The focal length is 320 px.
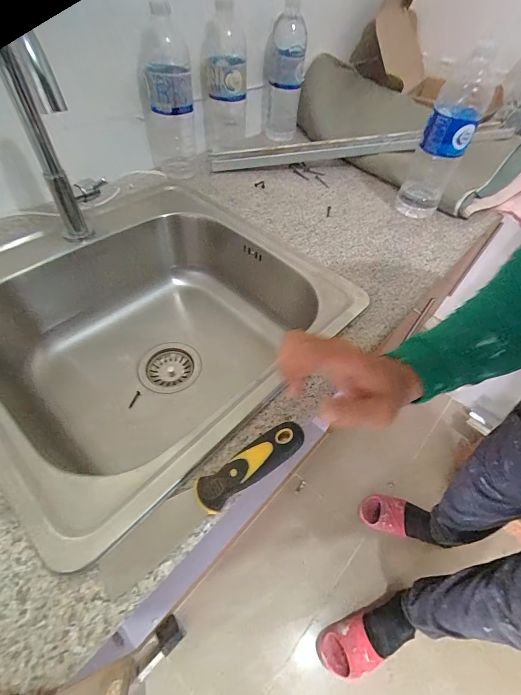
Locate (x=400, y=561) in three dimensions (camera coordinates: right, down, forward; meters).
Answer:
(0.456, 0.699, 1.043)

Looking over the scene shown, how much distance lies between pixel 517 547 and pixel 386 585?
45.4 cm

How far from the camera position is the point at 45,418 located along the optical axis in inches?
17.54

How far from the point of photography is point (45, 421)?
1.449ft

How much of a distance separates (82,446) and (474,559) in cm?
122.4

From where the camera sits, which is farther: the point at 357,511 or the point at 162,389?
the point at 357,511

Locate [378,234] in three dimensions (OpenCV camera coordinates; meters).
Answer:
(0.217, -0.208, 0.590)

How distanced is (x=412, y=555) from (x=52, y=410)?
1.161m

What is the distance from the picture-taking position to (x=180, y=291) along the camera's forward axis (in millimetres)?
659

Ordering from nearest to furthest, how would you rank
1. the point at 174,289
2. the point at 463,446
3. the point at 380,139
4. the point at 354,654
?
the point at 174,289 < the point at 380,139 < the point at 354,654 < the point at 463,446

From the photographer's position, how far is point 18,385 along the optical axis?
0.453 meters

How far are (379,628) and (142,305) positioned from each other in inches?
40.82

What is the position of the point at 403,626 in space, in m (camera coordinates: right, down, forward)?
(0.389, 0.759, 0.869)

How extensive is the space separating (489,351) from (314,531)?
0.962m

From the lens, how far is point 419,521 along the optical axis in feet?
3.423

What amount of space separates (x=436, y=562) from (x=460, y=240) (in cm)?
101.3

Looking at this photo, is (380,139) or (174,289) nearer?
(174,289)

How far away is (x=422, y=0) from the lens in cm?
91.8

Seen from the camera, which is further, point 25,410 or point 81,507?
point 25,410

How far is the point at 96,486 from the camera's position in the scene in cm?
29.1

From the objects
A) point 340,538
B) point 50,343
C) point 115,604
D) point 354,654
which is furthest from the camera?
point 340,538

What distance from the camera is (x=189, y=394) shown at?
1.780 ft

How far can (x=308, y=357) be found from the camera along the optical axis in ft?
0.867
